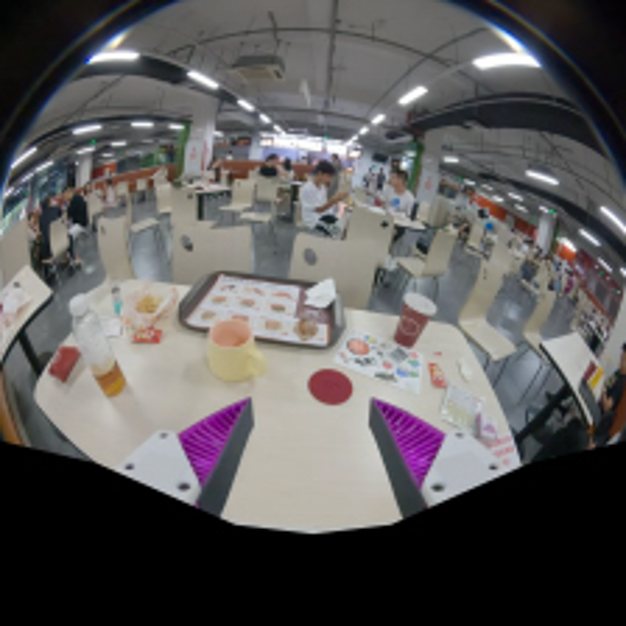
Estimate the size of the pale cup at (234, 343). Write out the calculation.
Physical size ≈ 11.9 cm
Endpoints: (234, 319), (234, 381)
Size in pixels = 381 - 319 = 62 px
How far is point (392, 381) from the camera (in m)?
0.506
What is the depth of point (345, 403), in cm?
44.5
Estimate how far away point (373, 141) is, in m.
6.254
